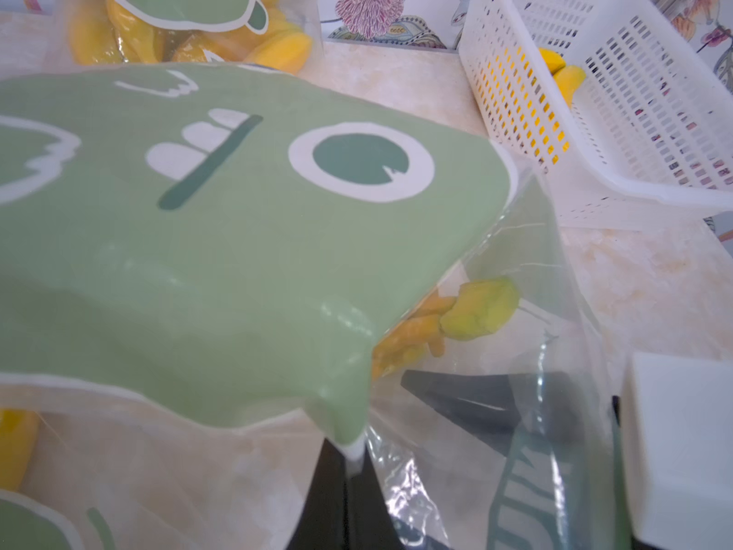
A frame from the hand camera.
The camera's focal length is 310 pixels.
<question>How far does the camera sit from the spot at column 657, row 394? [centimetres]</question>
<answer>7</answer>
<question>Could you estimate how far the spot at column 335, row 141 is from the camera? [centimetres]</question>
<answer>14</answer>
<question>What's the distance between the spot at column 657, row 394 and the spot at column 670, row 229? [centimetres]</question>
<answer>48</answer>
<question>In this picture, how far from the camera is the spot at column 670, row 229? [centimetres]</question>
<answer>42</answer>
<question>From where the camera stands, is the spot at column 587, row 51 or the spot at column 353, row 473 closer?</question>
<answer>spot at column 353, row 473</answer>
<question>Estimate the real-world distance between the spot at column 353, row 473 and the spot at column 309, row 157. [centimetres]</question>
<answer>11</answer>
